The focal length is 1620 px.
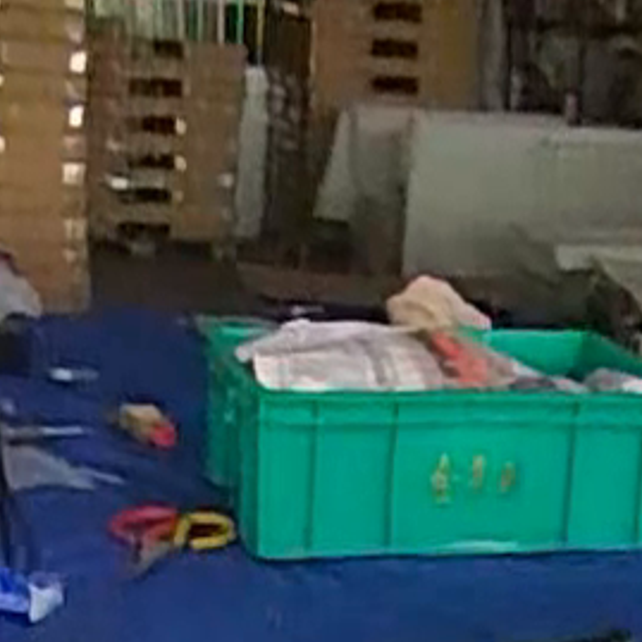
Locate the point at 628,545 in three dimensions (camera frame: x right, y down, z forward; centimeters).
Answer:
(27.0, 19.7, 140.1)

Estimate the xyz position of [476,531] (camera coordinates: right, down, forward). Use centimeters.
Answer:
(12.8, 17.3, 132.6)

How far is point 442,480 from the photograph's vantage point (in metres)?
1.310

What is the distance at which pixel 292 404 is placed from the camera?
129.2 cm

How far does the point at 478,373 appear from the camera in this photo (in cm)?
142.0

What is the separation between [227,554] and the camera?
51.27 inches

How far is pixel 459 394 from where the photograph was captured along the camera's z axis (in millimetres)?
1317

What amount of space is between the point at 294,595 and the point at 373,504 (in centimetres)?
11.7

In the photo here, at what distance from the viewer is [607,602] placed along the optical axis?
4.126ft

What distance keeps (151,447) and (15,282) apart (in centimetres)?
61.6

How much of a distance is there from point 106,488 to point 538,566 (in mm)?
414

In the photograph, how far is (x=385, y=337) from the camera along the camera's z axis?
1.445 m

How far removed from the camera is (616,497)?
138.7cm

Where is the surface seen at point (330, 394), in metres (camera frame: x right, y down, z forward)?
(0.008, 0.059, 1.297)

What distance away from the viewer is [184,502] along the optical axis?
1.422 meters
